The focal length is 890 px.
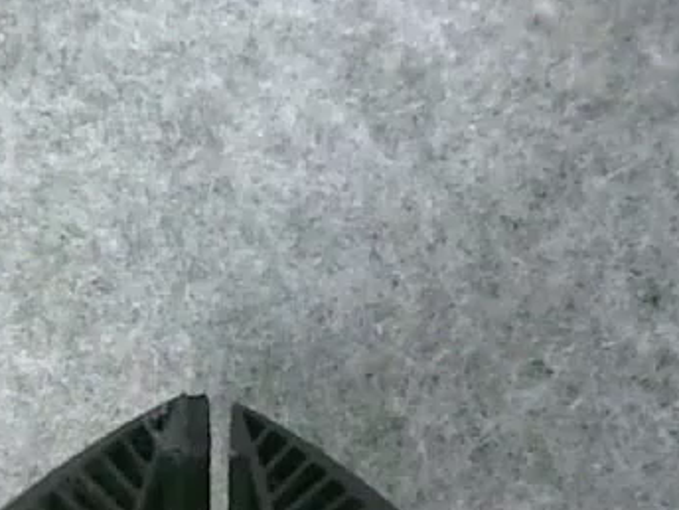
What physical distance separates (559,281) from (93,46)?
85 mm

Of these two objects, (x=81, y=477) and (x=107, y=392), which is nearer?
(x=81, y=477)

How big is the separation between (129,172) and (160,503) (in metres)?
0.06

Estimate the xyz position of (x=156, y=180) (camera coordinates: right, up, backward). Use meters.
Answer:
(-0.030, 0.012, -0.144)

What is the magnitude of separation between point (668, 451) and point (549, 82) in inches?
2.36

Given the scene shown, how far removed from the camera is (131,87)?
146 mm

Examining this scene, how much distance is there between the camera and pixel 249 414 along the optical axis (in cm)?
12.5

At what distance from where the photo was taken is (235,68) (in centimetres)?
14.6

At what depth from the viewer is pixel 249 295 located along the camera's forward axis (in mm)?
141

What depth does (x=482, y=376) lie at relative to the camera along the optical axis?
0.14m

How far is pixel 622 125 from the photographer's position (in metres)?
0.14

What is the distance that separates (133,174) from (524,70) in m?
0.07

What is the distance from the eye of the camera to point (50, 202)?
0.472 feet

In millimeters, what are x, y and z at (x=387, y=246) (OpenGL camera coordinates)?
(8, 1, -142)

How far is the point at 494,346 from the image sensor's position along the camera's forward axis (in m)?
0.14

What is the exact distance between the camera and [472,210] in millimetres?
143

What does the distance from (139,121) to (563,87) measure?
2.70 inches

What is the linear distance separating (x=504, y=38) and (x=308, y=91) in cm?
3.2

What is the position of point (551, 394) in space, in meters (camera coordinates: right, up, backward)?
(0.032, -0.021, -0.139)

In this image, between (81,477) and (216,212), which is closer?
(81,477)
